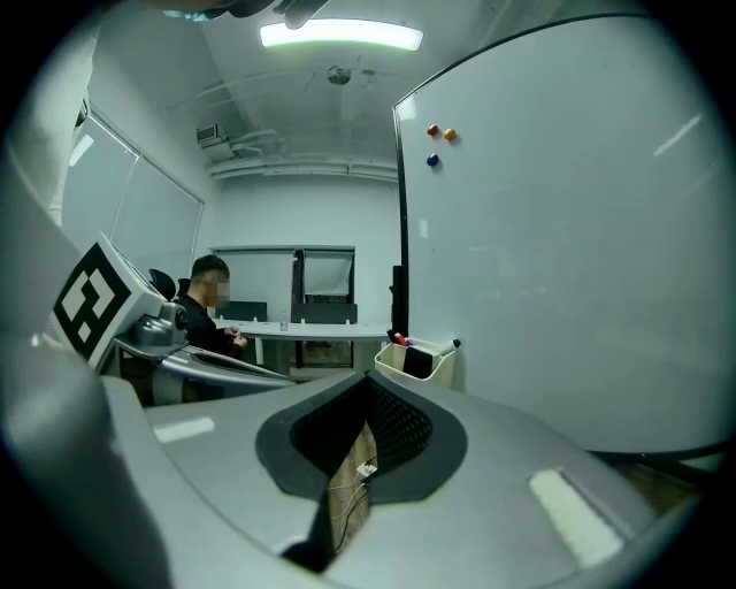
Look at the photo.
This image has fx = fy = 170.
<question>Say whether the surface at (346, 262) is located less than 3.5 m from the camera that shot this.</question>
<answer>Yes.</answer>
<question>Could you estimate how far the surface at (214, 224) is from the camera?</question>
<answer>About 1.99 m.</answer>
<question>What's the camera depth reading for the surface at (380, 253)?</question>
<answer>About 2.31 m.</answer>
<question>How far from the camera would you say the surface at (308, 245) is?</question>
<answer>About 2.19 m.</answer>
